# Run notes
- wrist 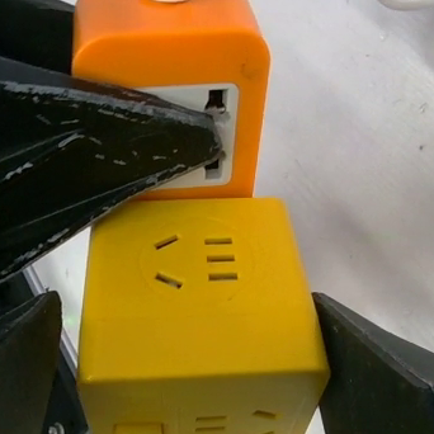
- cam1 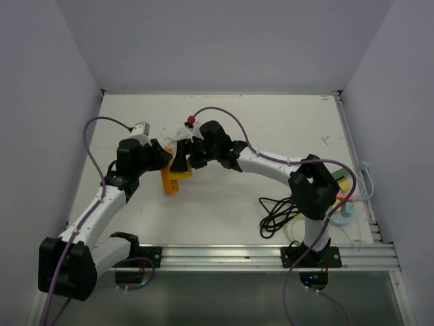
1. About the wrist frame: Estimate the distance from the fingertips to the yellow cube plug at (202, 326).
approximately 30mm
